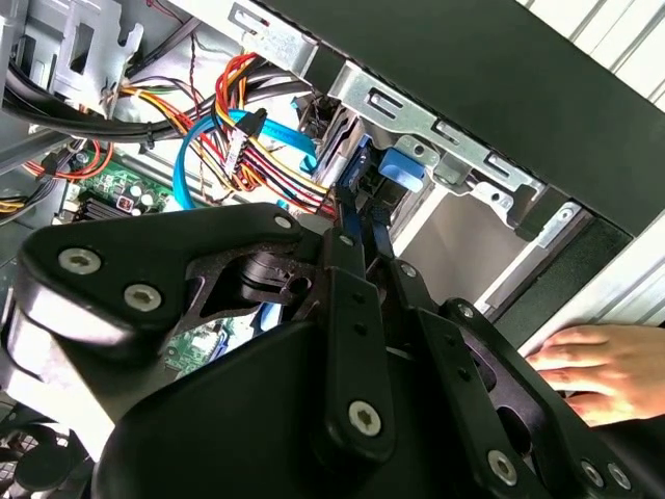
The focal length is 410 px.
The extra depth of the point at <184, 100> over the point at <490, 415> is 7.7 in.
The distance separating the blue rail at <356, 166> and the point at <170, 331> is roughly 4.2 in.
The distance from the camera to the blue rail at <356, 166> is 6.3 in.
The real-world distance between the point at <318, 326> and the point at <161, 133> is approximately 8.0 in.
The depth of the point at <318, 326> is 3.4 in.
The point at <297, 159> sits 11.8 in from the camera.
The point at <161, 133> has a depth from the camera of 9.6 in.
